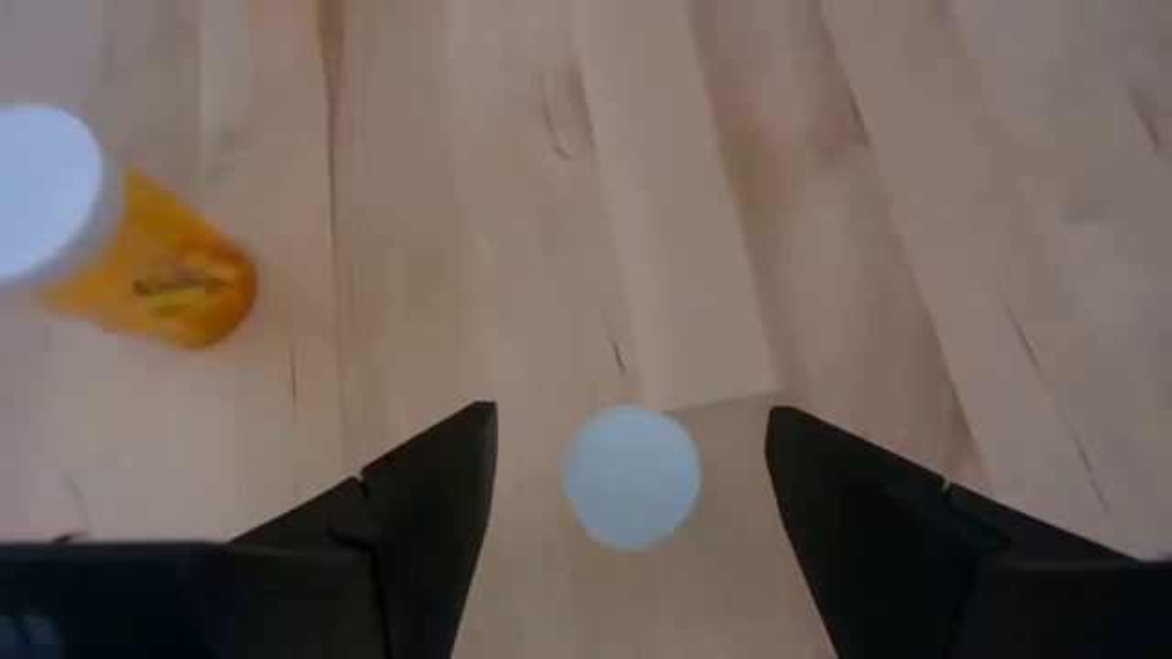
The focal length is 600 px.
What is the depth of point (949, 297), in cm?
18.7
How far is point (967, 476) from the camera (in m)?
0.171
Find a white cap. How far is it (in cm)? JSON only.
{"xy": [59, 176], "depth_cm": 13.0}
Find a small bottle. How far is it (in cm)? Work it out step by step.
Location: (123, 264)
Edge pixels: (76, 317), (140, 174)
Size in the image = sqrt((140 - 76)^2 + (317 - 174)^2) = 157 px
Physical size ≈ 3.8 cm
Depth = focal length * physical size / size in the image = 600 * 3.8 / 157 = 14.5 cm
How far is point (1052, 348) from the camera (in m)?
0.181
